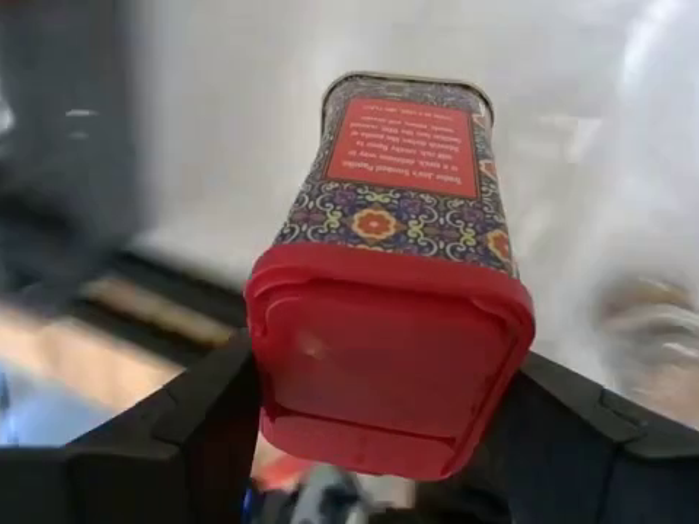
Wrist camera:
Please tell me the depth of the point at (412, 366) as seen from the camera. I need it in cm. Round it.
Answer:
8 centimetres
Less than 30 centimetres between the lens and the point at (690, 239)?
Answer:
Yes
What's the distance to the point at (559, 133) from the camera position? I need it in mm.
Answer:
199 millimetres
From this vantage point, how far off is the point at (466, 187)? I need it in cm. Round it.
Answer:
9 centimetres
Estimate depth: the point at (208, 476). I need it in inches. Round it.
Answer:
3 inches
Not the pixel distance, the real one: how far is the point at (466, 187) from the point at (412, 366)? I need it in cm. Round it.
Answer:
3 centimetres
